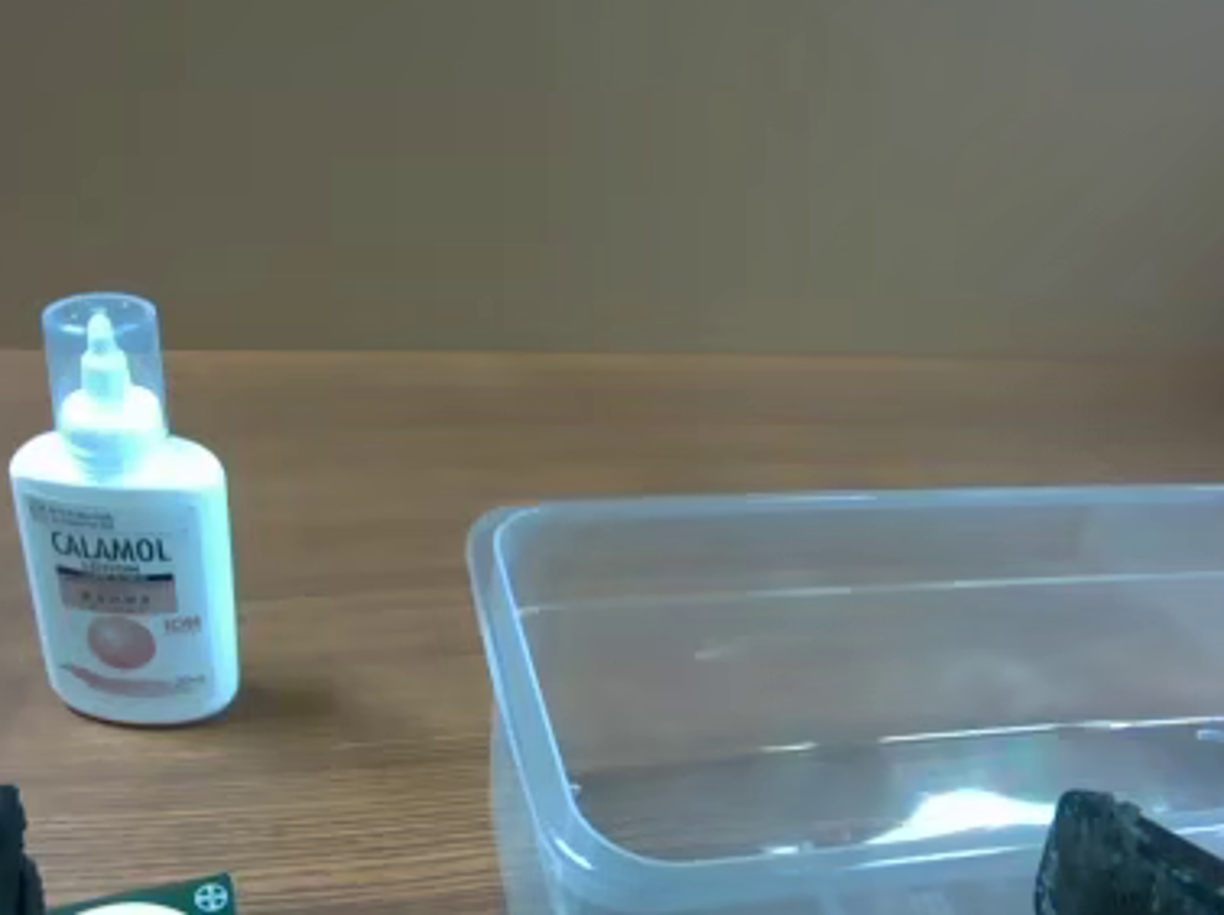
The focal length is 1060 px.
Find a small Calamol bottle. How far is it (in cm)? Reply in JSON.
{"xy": [118, 485], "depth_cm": 29.4}
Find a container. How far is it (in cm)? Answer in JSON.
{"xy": [823, 679], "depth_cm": 34.8}
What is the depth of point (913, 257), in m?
0.659
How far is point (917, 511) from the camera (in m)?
0.323
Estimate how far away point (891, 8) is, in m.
0.577
